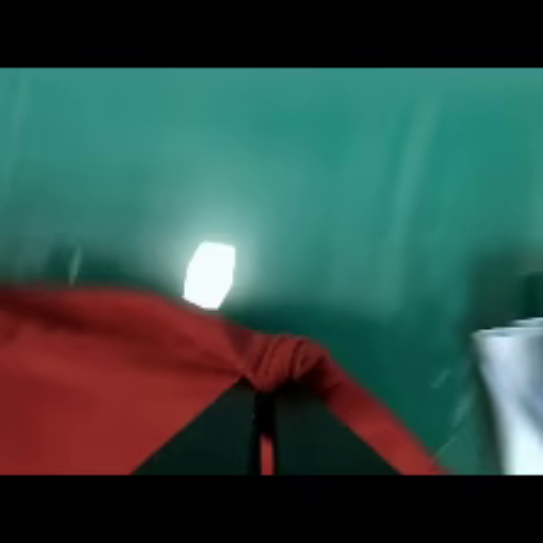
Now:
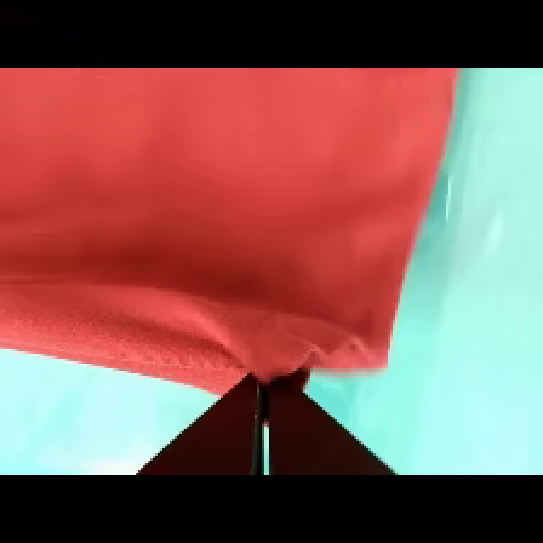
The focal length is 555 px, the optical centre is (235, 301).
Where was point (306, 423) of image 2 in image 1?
on the gripper
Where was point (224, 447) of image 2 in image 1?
on the gripper
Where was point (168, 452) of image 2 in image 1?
on the gripper
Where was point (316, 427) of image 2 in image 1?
on the gripper
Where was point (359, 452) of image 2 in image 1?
on the gripper
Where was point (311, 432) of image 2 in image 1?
on the gripper
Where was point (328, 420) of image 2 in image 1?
on the gripper
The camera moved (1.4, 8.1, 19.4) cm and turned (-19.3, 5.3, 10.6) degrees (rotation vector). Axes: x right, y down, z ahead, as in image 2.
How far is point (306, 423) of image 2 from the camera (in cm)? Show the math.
Match in image 1: it moves with the camera, so can't triangulate
Depth ~ 12.9 cm
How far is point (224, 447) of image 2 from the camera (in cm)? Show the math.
Match in image 1: it moves with the camera, so can't triangulate
Depth ~ 11.4 cm
